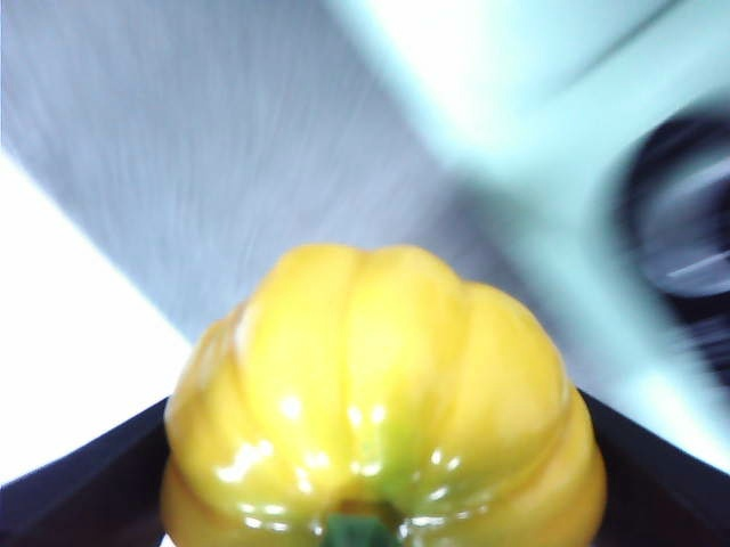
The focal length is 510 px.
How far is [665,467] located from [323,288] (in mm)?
61

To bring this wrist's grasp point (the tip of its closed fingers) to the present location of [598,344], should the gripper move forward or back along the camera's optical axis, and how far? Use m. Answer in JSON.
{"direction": "forward", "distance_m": 0.037}

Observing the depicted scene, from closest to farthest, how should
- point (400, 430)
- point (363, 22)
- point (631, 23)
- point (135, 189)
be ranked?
1. point (400, 430)
2. point (631, 23)
3. point (363, 22)
4. point (135, 189)

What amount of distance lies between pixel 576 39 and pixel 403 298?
93 millimetres

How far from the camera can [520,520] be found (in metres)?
0.07

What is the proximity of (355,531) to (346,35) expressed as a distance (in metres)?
0.17

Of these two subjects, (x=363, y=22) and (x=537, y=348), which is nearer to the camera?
(x=537, y=348)

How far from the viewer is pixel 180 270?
0.751 ft

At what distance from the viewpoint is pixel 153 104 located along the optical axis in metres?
0.21

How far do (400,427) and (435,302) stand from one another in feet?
0.07

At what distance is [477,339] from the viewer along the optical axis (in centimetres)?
8.4

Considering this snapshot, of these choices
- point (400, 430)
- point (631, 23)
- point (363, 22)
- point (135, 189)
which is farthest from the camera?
point (135, 189)

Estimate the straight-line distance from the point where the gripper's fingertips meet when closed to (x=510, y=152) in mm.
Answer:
76

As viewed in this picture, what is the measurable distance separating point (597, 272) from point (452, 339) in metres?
0.09

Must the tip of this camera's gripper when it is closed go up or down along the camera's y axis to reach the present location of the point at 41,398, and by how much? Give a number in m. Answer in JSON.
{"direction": "down", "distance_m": 0.033}

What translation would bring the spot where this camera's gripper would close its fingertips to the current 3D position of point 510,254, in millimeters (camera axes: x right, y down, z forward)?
(55, -37, 87)

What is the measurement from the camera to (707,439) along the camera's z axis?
165mm

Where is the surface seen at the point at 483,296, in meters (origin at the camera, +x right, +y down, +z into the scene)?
(0.020, 0.005, 0.093)

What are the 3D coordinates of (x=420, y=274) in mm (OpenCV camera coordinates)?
(8, 0, 89)

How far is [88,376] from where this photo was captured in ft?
0.81

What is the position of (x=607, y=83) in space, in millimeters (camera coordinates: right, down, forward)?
(61, -49, 135)

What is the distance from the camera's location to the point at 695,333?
6.05 inches

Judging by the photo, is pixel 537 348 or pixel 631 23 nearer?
pixel 537 348

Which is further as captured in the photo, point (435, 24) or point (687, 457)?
point (435, 24)

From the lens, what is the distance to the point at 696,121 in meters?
0.13

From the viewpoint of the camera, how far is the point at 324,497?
7.1 centimetres

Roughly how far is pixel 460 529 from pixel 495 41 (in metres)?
0.12
